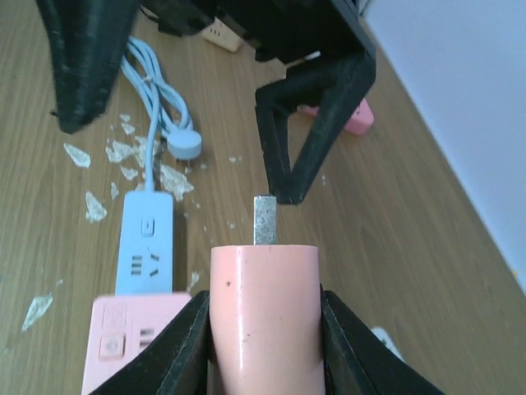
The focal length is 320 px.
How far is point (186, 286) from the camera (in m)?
0.298
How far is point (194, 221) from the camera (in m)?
0.335
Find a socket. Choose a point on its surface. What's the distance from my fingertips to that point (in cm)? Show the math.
Where the fingertips would meet: pixel (265, 309), depth ≈ 9.6 cm
Socket: pixel (145, 267), depth ≈ 26.8 cm
Forward = object depth − fingertip depth = 26.8 − 9.6 = 17.2 cm
Right of the fingertips ≈ -10.0 cm
Down from the fingertips ≈ 2.4 cm
Distance = √(forward² + right² + down²) = √(17.2² + (-10.0)² + 2.4²) = 20.0 cm
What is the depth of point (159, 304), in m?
0.202
